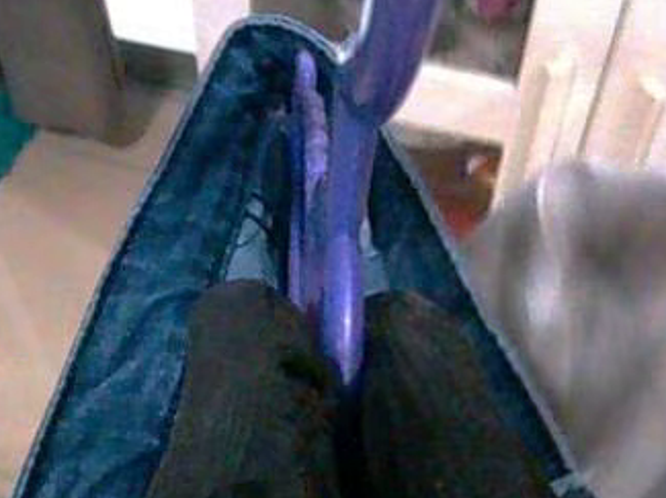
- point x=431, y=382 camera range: 0.076 m
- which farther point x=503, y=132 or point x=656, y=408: point x=503, y=132
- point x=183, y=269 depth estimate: 0.168 m
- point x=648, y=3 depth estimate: 0.575 m
